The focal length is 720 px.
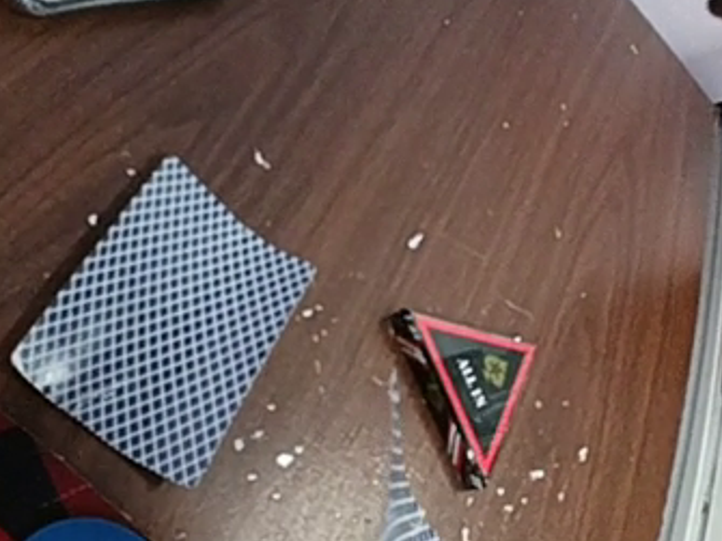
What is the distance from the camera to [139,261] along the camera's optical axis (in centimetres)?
20.4

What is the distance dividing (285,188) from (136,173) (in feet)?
0.178

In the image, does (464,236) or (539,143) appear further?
(539,143)

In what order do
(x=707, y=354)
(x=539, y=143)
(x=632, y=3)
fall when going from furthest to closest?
1. (x=632, y=3)
2. (x=707, y=354)
3. (x=539, y=143)

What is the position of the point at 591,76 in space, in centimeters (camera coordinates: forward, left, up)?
(42.3, -14.2, 12.0)

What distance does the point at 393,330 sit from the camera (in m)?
0.254

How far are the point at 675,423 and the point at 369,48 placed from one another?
24.0 centimetres

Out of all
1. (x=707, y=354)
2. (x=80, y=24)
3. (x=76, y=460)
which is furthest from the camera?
(x=707, y=354)

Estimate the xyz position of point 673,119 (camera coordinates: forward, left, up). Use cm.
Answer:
(48.1, -22.4, 10.9)

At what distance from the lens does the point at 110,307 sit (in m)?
0.195

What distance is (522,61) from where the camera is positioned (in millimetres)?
379

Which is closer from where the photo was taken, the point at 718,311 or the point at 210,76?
the point at 210,76

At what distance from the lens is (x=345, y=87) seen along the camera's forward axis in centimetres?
28.6

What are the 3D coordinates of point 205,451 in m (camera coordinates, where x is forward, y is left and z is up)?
(0.189, 0.042, -0.049)

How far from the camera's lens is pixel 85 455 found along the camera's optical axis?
0.177m

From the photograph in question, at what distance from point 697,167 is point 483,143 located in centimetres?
23.7

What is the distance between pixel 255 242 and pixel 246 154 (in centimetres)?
3.3

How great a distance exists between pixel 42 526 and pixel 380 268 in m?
0.148

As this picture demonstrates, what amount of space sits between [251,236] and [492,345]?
10.0 centimetres

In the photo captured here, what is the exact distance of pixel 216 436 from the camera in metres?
0.192

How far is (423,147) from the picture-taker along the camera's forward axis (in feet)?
0.991

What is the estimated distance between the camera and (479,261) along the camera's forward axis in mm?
296

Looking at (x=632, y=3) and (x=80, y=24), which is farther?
(x=632, y=3)
